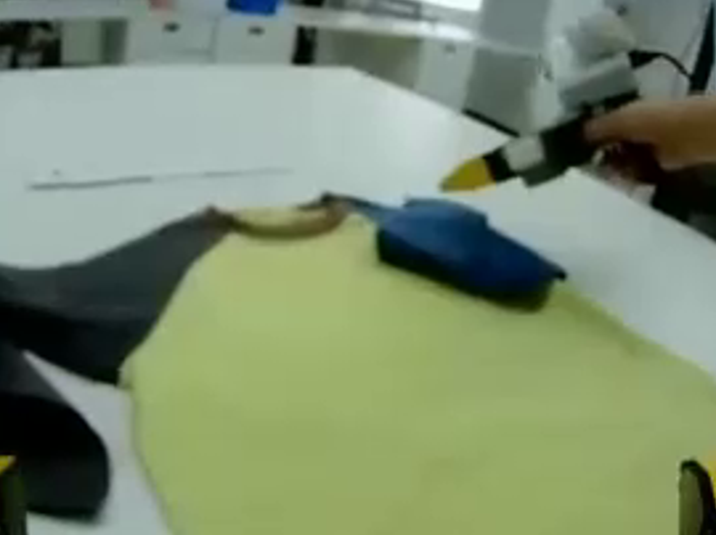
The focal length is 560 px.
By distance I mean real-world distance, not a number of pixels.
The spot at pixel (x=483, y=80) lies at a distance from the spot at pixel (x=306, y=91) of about 3.7m.
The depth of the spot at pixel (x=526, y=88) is 4.0m.
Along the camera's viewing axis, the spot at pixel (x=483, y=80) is 4.3m out.
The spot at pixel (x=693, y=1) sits 3.9m from the camera.
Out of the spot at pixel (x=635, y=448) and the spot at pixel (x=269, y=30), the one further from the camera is the spot at pixel (x=269, y=30).
